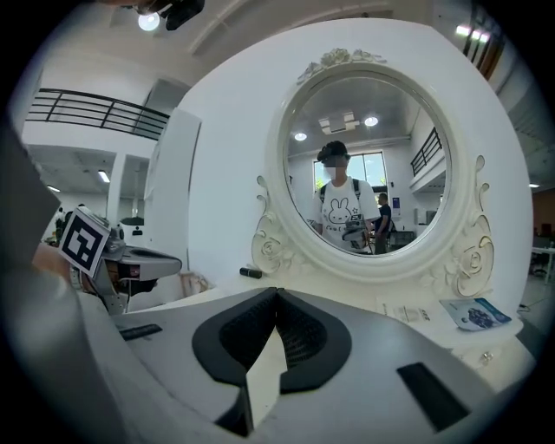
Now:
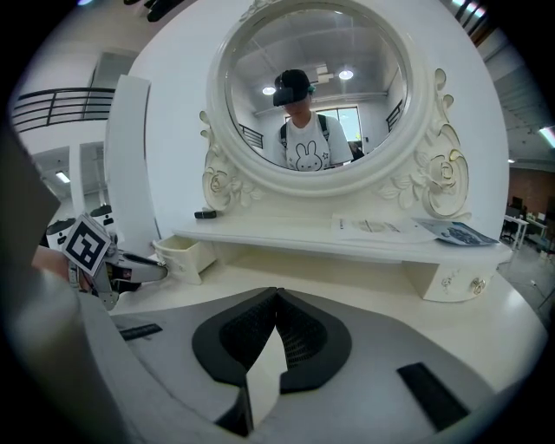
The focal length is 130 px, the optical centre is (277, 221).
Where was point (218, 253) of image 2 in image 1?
hidden
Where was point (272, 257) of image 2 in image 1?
hidden
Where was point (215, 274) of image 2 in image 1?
hidden
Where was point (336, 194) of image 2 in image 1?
[382, 282]
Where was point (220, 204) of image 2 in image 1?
[268, 267]
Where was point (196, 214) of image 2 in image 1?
[241, 270]
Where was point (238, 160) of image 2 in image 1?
[293, 235]
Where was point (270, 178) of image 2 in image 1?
[324, 259]
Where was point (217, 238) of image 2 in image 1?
hidden
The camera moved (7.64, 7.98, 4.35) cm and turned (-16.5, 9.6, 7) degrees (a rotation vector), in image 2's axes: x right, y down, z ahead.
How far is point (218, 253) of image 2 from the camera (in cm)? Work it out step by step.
In image 1: hidden, so can't triangulate
Depth by eye ≈ 27.5 cm
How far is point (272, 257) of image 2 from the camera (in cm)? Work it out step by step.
In image 1: hidden, so can't triangulate
Depth by eye ≈ 29.2 cm
